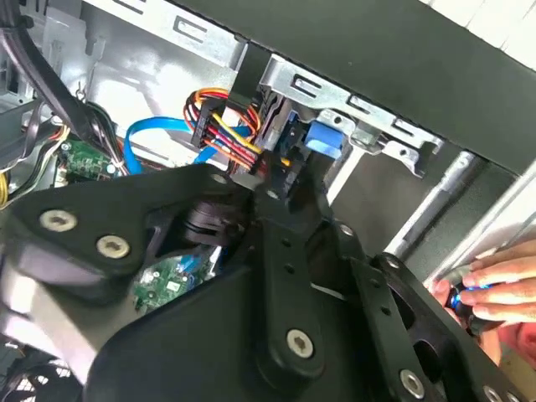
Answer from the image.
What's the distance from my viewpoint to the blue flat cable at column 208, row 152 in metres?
The depth is 0.242 metres.
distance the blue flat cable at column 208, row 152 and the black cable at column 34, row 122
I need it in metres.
My estimate is 0.115 metres.
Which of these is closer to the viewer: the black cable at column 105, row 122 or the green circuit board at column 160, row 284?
The black cable is in front.
